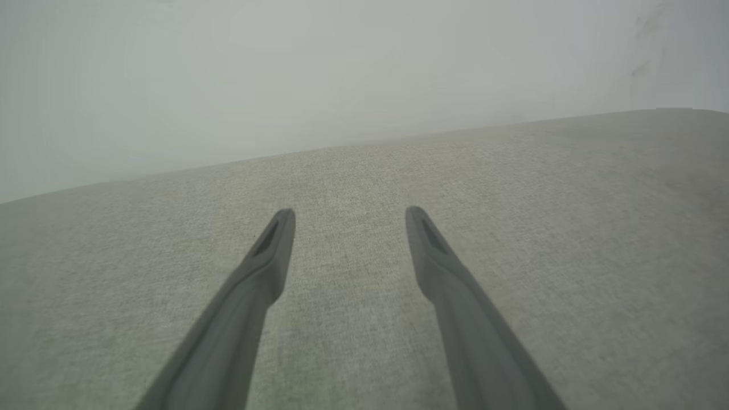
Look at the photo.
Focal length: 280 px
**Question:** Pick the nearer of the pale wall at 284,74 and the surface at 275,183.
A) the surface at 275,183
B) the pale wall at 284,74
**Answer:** A

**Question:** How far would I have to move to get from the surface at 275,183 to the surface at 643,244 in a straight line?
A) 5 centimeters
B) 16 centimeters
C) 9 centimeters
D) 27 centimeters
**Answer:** D

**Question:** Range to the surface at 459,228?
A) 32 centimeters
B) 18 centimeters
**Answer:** B

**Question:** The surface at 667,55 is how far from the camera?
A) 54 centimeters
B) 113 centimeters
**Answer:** A

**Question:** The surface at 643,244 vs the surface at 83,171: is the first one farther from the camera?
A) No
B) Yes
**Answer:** A

